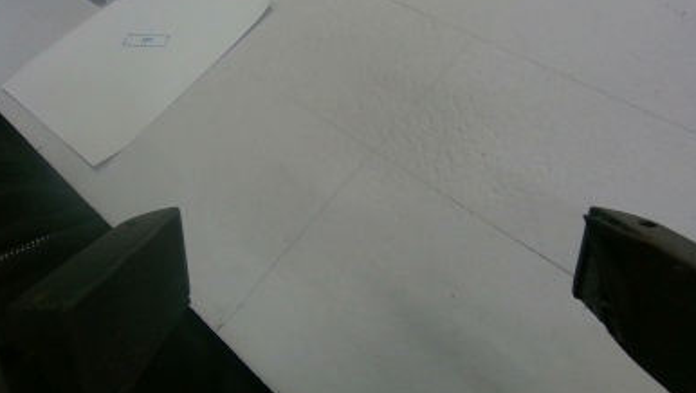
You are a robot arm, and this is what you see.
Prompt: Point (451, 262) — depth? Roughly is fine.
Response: About 16 centimetres

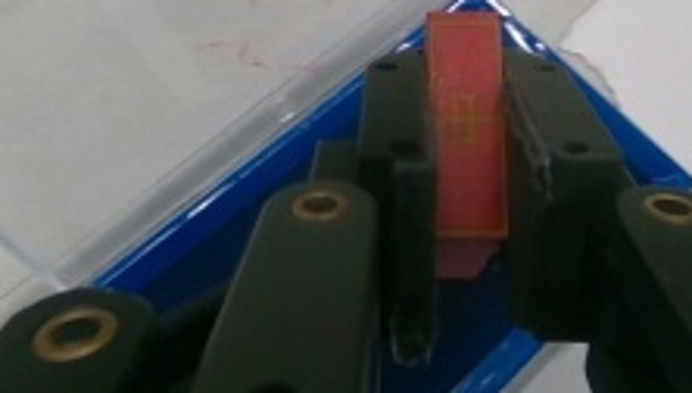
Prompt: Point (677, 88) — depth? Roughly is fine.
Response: About 20 centimetres

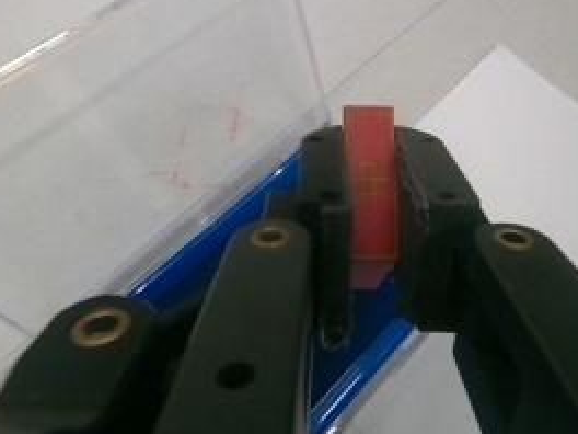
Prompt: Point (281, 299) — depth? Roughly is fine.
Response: About 7 centimetres

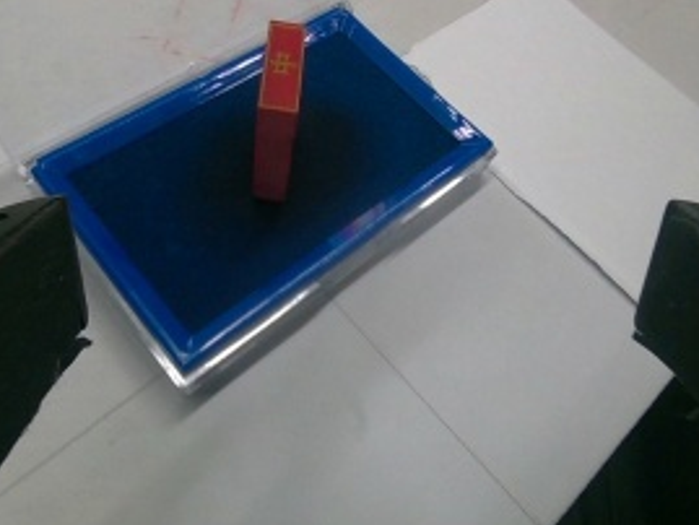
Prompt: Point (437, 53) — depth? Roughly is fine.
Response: About 24 centimetres

